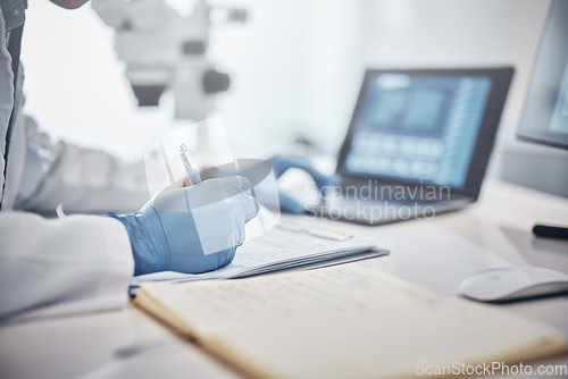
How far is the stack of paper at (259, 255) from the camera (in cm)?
69.6
